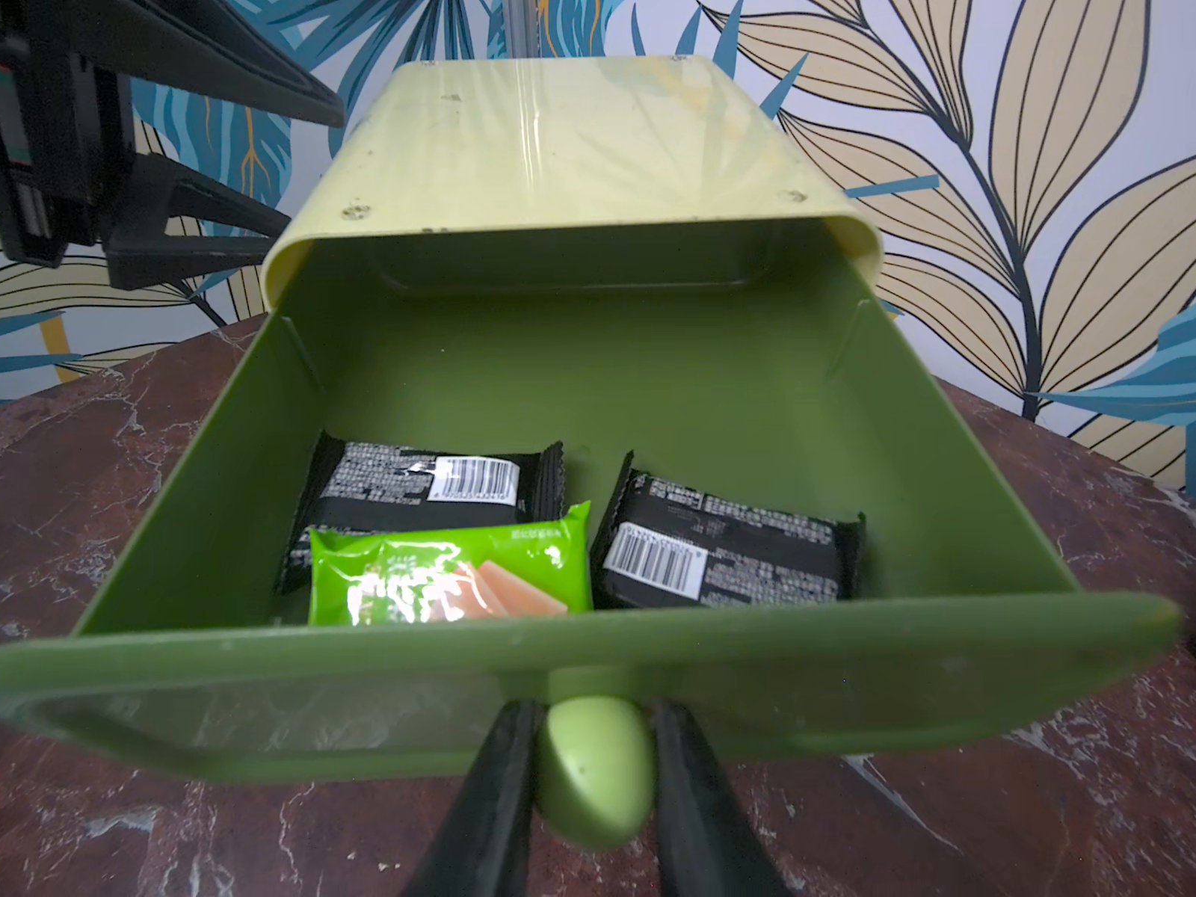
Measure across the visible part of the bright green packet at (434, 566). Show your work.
Physical size ≈ 6.8 cm
Edge pixels: (312, 574), (588, 557)
Apparent size = √((588 − 312)² + (574 − 557)²) = 277 px
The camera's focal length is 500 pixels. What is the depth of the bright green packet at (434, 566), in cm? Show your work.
Depth = focal length × physical size / apparent size = 500 × 6.8 / 277 = 12.3 cm
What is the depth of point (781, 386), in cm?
19.7
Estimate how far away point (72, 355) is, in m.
0.505
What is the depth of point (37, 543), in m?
0.342
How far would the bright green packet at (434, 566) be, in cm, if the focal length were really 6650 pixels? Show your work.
Depth = focal length × physical size / apparent size = 6650 × 6.8 / 277 = 163.2 cm
